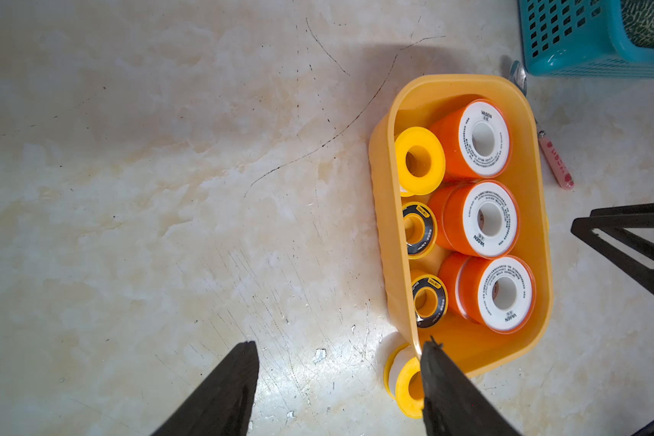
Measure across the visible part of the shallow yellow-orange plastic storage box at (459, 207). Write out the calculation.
True span: about 24.2 cm
Opposite edges: (444, 74), (479, 373)
Span in the image = sqrt((479 - 444)^2 + (373 - 74)^2) = 301 px
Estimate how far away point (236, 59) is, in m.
0.223
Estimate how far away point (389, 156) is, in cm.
19.6
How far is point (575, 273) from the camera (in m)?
0.351
